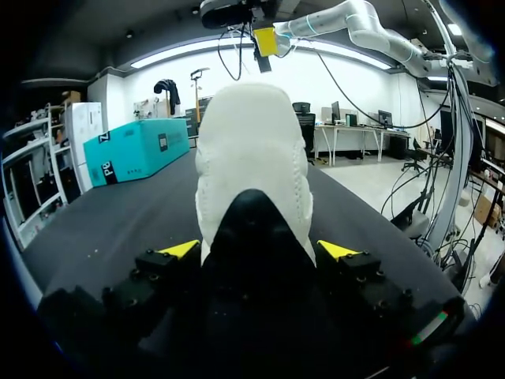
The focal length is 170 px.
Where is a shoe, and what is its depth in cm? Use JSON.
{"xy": [251, 145], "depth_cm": 7.1}
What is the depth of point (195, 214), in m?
0.198
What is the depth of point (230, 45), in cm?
232.7
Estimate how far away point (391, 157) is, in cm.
322.5
